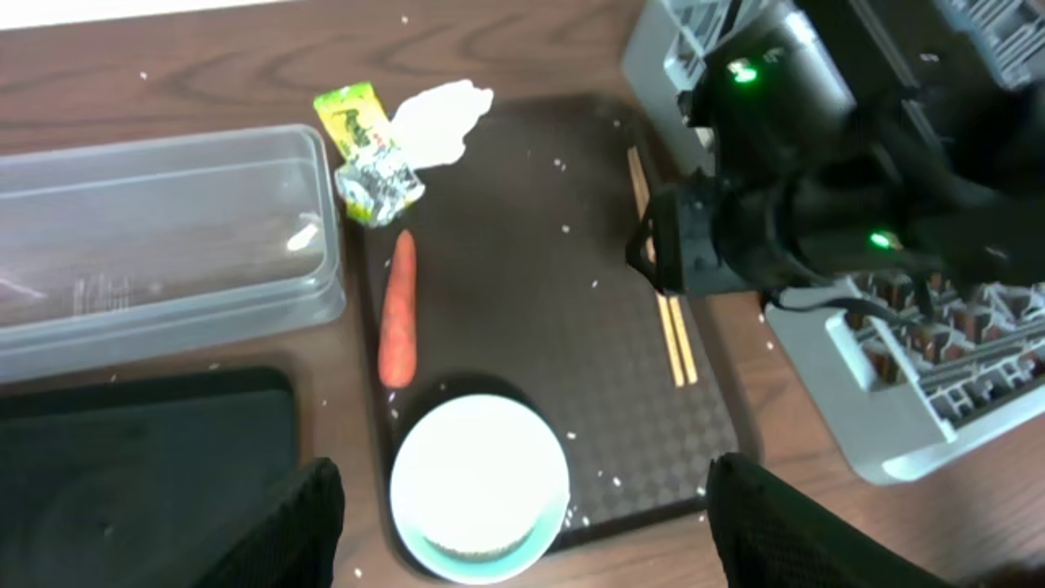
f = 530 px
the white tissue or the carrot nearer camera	The carrot.
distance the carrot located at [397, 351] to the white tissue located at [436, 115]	23.2 centimetres.
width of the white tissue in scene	9.4 centimetres.
